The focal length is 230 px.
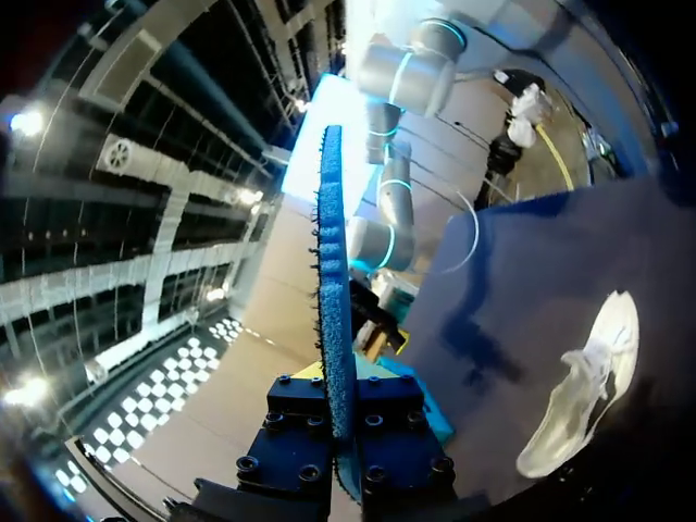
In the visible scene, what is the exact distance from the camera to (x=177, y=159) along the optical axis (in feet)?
10.964

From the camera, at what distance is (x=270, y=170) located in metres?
6.401

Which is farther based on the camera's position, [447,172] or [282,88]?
[282,88]

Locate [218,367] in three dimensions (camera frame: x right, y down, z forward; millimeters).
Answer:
(-1409, 1109, 2082)

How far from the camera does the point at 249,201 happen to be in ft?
20.578

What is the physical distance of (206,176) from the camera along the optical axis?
4222 millimetres

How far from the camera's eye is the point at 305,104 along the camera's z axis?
5.862 m

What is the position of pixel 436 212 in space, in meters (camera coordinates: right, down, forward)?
(0.922, -0.547, 2.163)

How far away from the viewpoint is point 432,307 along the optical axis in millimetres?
854

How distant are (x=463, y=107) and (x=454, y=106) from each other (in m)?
0.125

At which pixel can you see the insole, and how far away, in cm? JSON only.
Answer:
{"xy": [328, 273], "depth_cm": 6.8}

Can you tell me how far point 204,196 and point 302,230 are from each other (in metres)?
3.803

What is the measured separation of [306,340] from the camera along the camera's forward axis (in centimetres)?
271.9

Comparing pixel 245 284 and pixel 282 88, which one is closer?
pixel 282 88

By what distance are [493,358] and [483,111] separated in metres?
2.696

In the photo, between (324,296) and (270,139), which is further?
(270,139)

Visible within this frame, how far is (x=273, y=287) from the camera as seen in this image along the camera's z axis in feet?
8.363

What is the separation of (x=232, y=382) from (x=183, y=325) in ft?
15.984
